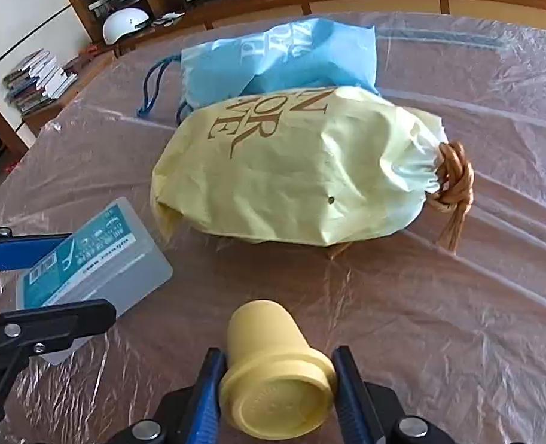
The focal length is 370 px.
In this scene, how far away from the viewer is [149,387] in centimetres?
13.9

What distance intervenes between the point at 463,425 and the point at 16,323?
0.170 metres

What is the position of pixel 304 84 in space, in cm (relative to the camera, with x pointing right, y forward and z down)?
(1.7, 19.8, -7.8)

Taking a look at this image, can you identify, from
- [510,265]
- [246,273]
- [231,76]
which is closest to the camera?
[510,265]

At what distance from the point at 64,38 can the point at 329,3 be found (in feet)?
5.090

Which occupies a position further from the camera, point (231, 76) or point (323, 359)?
point (231, 76)

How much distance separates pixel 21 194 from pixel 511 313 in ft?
1.218

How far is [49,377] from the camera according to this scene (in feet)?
0.507

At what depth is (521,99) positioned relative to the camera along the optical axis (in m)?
0.197

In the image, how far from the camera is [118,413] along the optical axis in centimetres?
13.4

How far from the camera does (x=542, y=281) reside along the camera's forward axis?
123 mm

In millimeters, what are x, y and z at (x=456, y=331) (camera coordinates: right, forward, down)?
(69, 122, 39)

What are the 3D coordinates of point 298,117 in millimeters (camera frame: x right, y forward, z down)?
(9, 128, -37)

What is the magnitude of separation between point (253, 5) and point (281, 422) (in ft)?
5.628

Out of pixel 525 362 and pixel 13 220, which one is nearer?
pixel 525 362

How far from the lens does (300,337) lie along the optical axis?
0.108 meters

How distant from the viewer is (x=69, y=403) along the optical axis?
0.143 m

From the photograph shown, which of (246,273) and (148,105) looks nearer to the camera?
(246,273)

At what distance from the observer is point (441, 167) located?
128 mm

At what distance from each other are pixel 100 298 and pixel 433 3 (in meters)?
1.600

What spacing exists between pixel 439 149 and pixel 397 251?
1.87 inches

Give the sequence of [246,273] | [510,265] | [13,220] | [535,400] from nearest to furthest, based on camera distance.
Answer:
[535,400], [510,265], [246,273], [13,220]

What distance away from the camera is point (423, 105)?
0.689 ft
